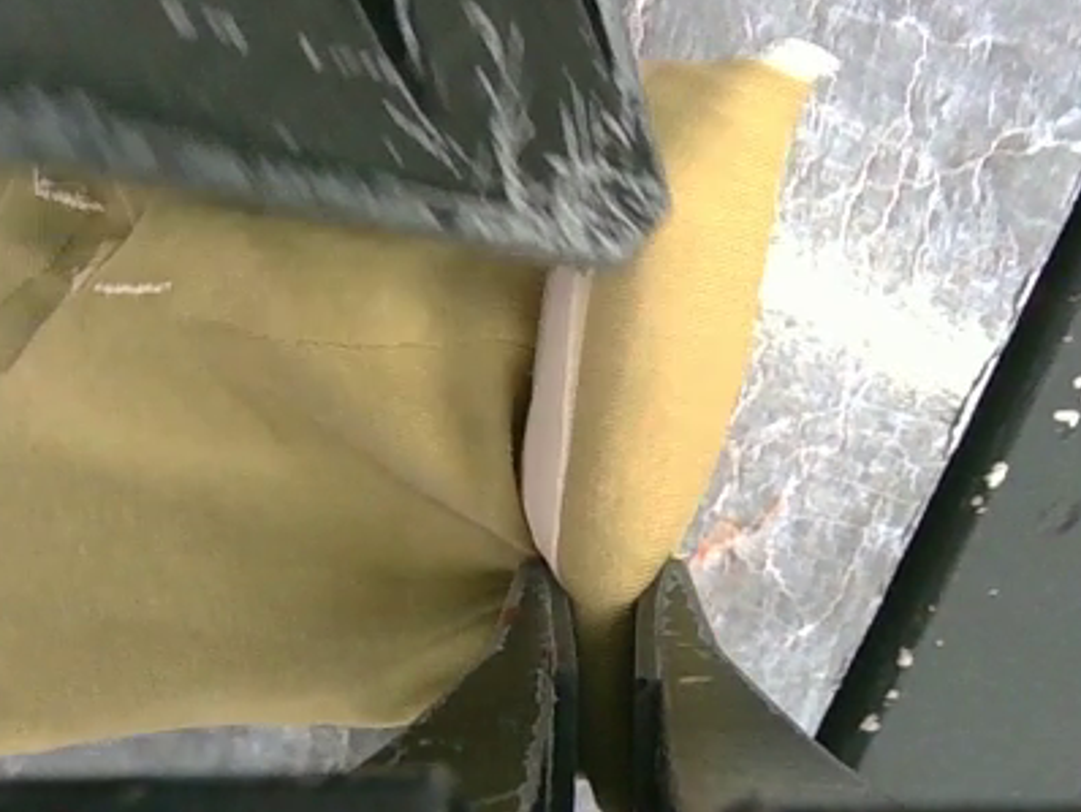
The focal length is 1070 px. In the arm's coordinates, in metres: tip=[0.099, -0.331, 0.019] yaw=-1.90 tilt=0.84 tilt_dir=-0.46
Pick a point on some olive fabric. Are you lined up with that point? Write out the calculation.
Olive fabric: pixel (107, 463)
Going straight down, the gripper lands at: (604, 576)
Gap right in the picture ≈ -0.067 m
Gap up in the picture ≈ 0.018 m
Picture right, in the arm's axes = (cos(yaw), sin(yaw)) = (cos(-1.90), sin(-1.90)) = (-0.323, -0.946)
Picture up, in the arm's axes = (-sin(yaw), cos(yaw)) = (0.946, -0.323)
Move = gap right · picture right + gap up · picture up = -0.067 · (-0.323, -0.946) + 0.018 · (0.946, -0.323) = (0.039, 0.058) m
New position = tip + move = (0.099, -0.331) + (0.039, 0.058) = (0.138, -0.273) m
Distance to move = √(0.039² + 0.058²) = 0.070 m
Lined up (within 0.02 m)? 0.070 ≥ 0.02, so no
